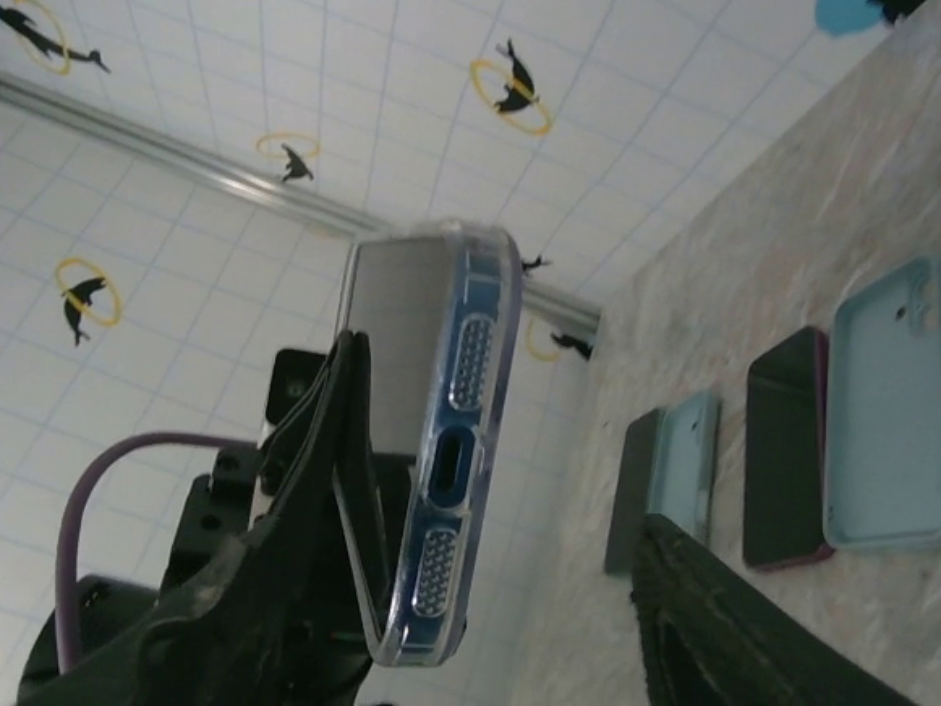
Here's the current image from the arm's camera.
gripper approach distance the dark phone at pixel 784,535: 196 mm
the dark phone at pixel 784,535 L-R distance from jaws: 184 mm right
